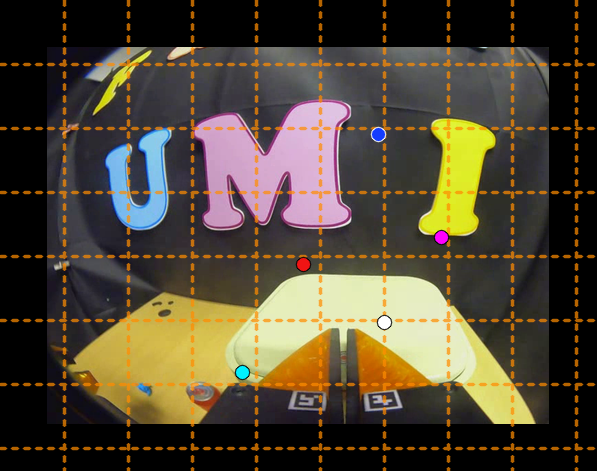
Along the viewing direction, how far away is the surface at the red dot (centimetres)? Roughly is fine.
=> The surface at the red dot sits about 54 centimeters away.
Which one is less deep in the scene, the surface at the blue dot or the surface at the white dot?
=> The surface at the white dot is in front.
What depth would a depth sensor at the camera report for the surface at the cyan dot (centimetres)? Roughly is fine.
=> Around 13 centimeters.
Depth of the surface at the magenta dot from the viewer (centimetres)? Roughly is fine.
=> Maybe 44 centimeters.
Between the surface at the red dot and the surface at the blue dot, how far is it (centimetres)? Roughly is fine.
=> Close to 38 centimeters.
